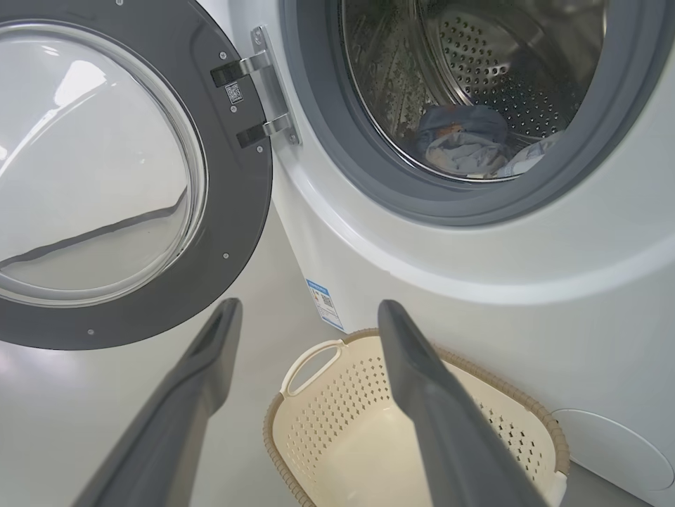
### Depth difference? the steel drum at (x=504, y=84) vs. pixel (x=376, y=220).
A: 31.6 cm B: 15.7 cm
B

### How far away from the viewer does the washing machine door at (x=54, y=169) sit?
A: 19.4 cm B: 35.2 cm
B

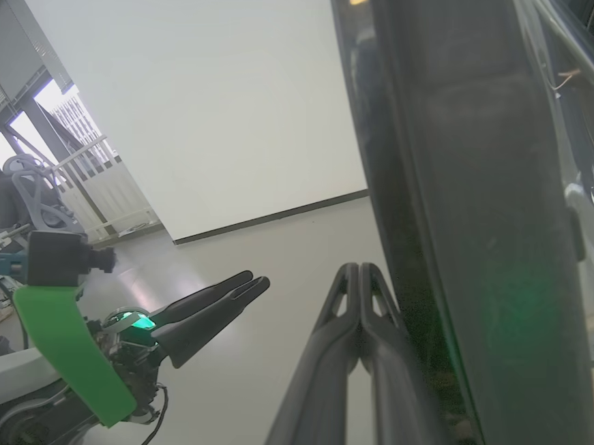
### Depth difference? the person at (x=6, y=204) vs. pixel (x=298, y=39).
A: 112.6 cm B: 275.6 cm C: 176.2 cm
A

### How far away from the viewer does pixel (x=333, y=135) sit?
A: 80.5 cm B: 36.7 cm C: 176.6 cm D: 387.5 cm
C

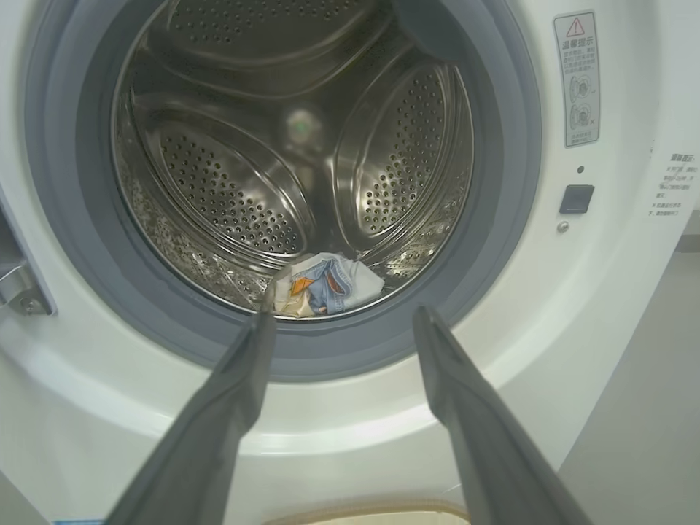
### Depth difference? pixel (x=175, y=214) vs. the washing machine at (x=617, y=306).
A: 25.8 cm B: 15.6 cm
A

### How far away from the viewer does the gasket at (x=296, y=350) sit?
A: 106.2 cm B: 58.7 cm C: 191.9 cm D: 32.5 cm
D

